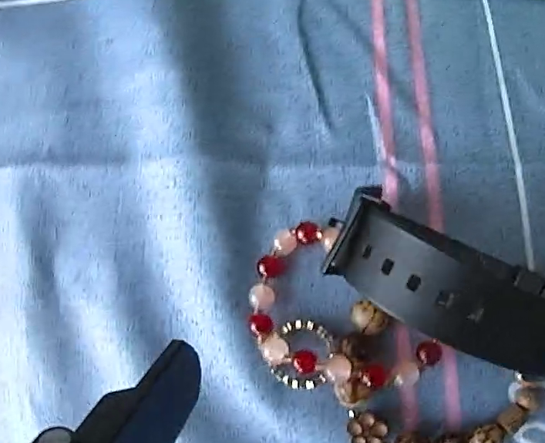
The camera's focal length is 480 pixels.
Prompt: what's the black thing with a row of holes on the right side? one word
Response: Strap

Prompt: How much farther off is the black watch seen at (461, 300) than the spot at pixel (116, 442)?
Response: 2.5 cm

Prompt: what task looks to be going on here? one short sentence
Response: The gripper seems to be reaching for items in a small pile on a cloth.

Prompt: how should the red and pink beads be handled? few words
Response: Gently, without tugging the string

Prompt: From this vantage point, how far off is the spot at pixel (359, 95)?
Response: 16.4 cm

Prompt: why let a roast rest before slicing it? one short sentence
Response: Resting helps the meat hold on to its juices when it's cut.

